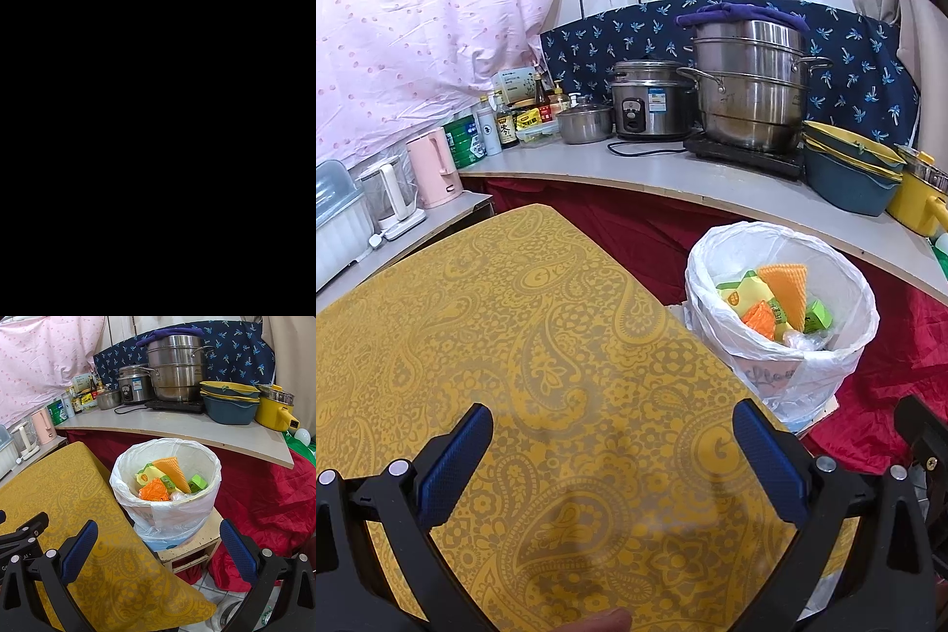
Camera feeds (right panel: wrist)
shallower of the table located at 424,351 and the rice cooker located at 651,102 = The table
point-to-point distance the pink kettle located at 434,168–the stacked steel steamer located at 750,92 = 86 cm
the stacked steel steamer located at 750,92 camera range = 45 cm
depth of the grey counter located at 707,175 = 53 cm
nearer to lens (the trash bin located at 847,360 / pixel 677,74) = The trash bin located at 847,360
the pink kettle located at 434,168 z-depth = 66 cm
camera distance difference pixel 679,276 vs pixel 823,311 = 39 cm
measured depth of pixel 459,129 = 74 cm
